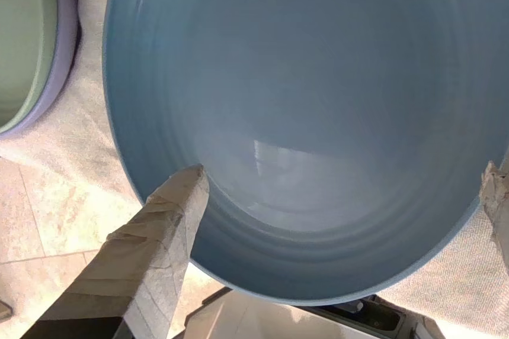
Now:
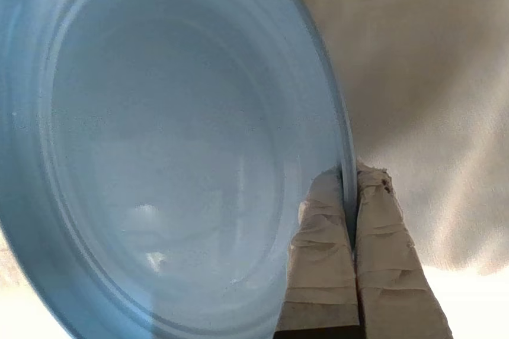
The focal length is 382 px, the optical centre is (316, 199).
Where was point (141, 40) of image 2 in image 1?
[255, 106]
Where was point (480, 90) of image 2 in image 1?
out of view
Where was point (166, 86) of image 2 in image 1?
[270, 145]
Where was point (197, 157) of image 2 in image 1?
[289, 208]
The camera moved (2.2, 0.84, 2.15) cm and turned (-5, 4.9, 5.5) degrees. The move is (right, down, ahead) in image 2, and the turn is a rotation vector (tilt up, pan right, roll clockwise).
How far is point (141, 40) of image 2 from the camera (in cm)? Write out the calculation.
In image 1: (255, 106)
Lens distortion: small
Corrected for the turn = (255, 106) rotated by (5, -4.9, -5.5) degrees = (208, 76)
Shift in x = 208 - 141 = 67 px
Pixels from centre = 208 - 316 = -108 px
Depth = (focal length × move right - pixels from centre × move ahead) / shift = (382 × 2.2 - (-108) × 2.15) / 67 = (840.4 - (-232.2)) / 67 = 1072.6 / 67 = 16.0 cm
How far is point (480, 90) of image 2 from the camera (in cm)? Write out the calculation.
In image 1: out of view, so can't triangulate
Estimated depth ≈ 11.9 cm
